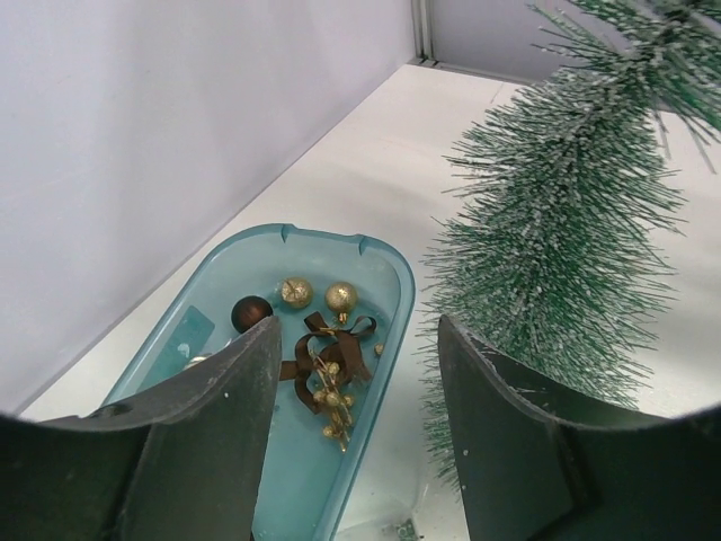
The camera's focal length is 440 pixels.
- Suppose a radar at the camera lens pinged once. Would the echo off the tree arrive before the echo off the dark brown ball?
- yes
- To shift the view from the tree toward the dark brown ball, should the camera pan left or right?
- left
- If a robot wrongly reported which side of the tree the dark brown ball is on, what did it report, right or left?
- right
